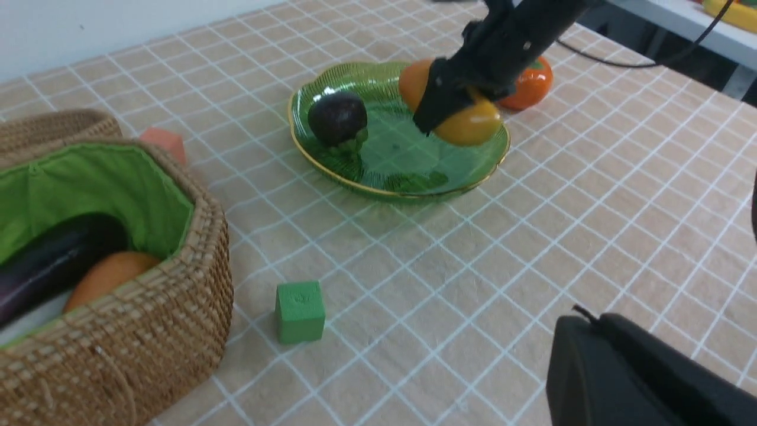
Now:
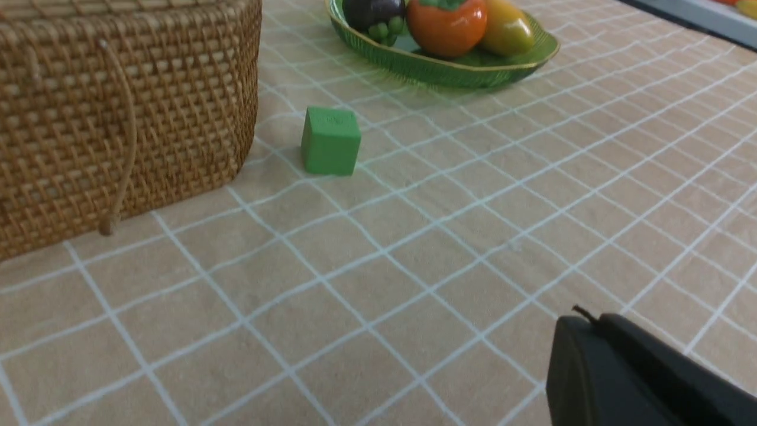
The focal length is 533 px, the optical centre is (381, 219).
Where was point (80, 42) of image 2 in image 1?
[79, 354]
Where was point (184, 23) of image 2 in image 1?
[161, 303]
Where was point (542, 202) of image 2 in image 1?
[488, 343]
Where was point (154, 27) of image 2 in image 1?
[136, 318]
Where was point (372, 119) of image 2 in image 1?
[338, 258]
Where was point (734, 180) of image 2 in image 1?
[666, 280]
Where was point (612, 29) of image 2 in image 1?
[570, 79]
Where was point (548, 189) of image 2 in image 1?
[494, 323]
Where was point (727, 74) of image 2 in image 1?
[678, 124]
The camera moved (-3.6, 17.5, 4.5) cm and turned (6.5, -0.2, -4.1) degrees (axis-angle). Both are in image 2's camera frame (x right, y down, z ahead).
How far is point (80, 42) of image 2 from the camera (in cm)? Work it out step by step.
Same point in image 1: (79, 354)
Lens distortion: small
Without the rotation = (79, 354) rotated by (-6.5, 0.2, 4.1) degrees = (60, 397)
Shift in y = 397 − 42 = 355 px
Pixels from centre = 397 − 219 = 178 px
Depth = (focal length × move down − pixels from centre × move ahead) / shift = (533 × 17.5 − 178 × 4.5) / 355 = (9327.5 − 801) / 355 = 8526.5 / 355 = 24.0 cm
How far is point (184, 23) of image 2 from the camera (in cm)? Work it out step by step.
Same point in image 1: (161, 303)
Lens distortion: small
Without the rotation = (161, 303) rotated by (-6.5, 0.2, 4.1) degrees = (150, 350)
Shift in y = 350 − 23 = 327 px
Pixels from centre = 350 − 219 = 131 px
Depth = (focal length × move down − pixels from centre × move ahead) / shift = (533 × 17.5 − 131 × 4.5) / 327 = (9327.5 − 589.5) / 327 = 8738 / 327 = 26.7 cm
